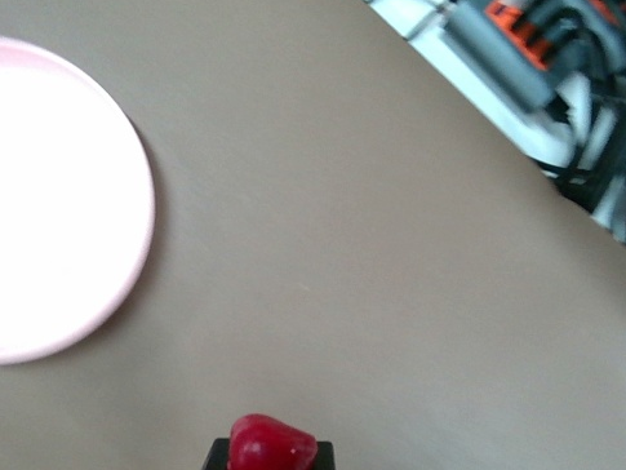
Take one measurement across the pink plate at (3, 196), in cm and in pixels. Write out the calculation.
Physical size ≈ 19.8 cm
Opposite edges: (20, 41), (20, 362)
Size in the image = 362 − 41 = 321 px
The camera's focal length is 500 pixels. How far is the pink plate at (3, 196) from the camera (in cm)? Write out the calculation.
Distance = focal length × physical size ÷ size in the image = 500 × 19.8 ÷ 321 = 30.8 cm
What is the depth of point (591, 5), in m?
0.342
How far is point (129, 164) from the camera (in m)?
0.322
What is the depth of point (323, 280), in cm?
35.5
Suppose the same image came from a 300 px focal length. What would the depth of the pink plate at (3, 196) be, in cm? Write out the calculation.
Distance = focal length × physical size ÷ size in the image = 300 × 19.8 ÷ 321 = 18.5 cm
